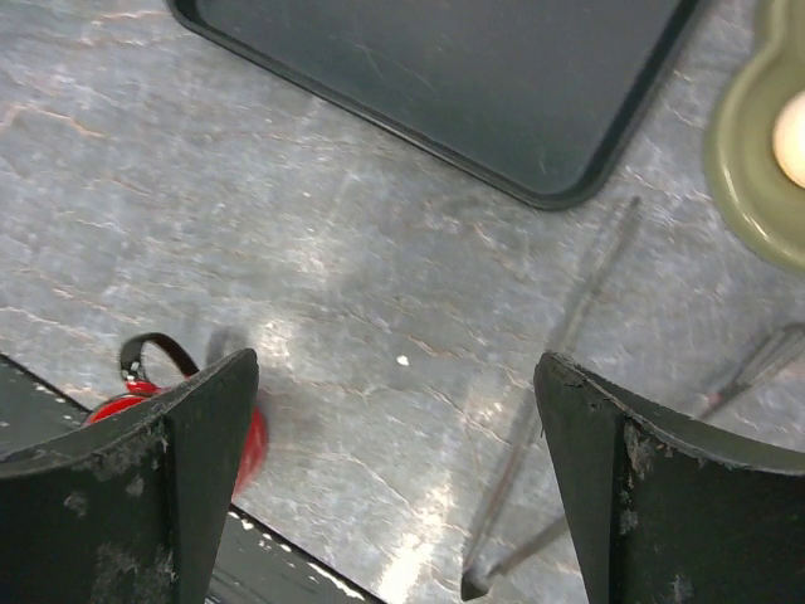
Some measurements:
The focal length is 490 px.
Q: Could you estimate how far the white iced doughnut is from the fingertips of the gripper?
A: 31 centimeters
